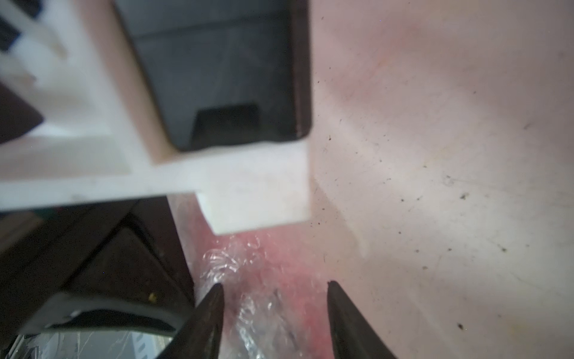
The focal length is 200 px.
Please compare the spot at pixel (187, 342) and the spot at pixel (377, 314) and say which is nearer to the camera. Answer in a sentence.
That would be the spot at pixel (187, 342).
Please compare the spot at pixel (83, 258) and the spot at pixel (446, 148) and say which is nearer to the camera. Answer in a sentence.
That would be the spot at pixel (83, 258).
Checking: how far is the spot at pixel (353, 83) from my camera right now? Measure in centimeters. Answer in a sentence.
That's 13.8 centimetres.
